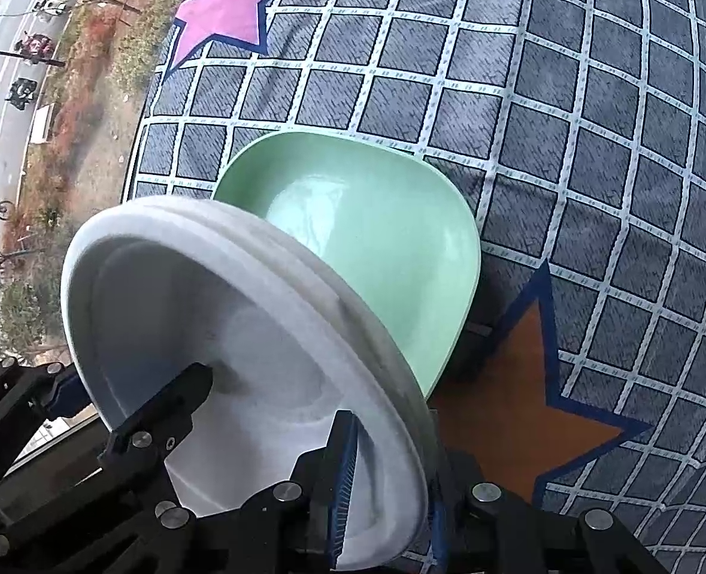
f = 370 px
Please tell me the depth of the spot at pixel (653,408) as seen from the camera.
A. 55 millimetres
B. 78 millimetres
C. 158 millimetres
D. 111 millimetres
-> C.
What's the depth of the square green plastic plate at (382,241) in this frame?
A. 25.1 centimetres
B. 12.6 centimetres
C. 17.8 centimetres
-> C.
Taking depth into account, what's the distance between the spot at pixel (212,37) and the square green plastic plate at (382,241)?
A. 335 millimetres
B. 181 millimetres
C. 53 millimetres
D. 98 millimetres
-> B.
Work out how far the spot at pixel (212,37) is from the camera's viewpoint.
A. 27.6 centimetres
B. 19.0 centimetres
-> B.
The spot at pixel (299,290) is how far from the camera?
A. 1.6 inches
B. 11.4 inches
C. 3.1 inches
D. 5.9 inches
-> C.
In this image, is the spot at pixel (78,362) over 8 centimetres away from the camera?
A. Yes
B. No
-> A.
